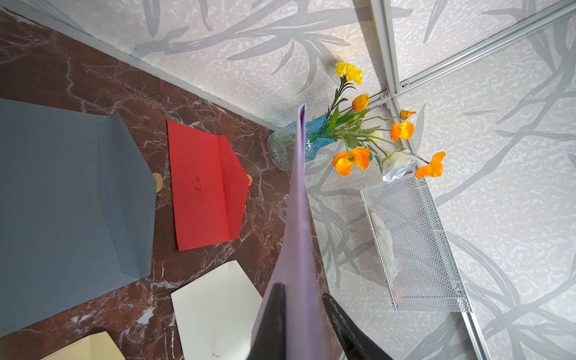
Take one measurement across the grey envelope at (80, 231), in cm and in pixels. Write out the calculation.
True span ~ 22.2 cm
Opposite edges: (80, 112), (80, 304)
Span in pixels = 304 - 112 = 192 px
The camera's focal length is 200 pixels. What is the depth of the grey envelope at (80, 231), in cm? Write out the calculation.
Depth = focal length * true span / span in pixels = 200 * 22.2 / 192 = 23.1 cm
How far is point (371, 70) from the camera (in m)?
0.597
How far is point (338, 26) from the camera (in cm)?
43.4
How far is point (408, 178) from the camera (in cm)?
65.6
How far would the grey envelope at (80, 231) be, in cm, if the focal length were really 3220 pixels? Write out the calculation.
Depth = focal length * true span / span in pixels = 3220 * 22.2 / 192 = 372.3 cm
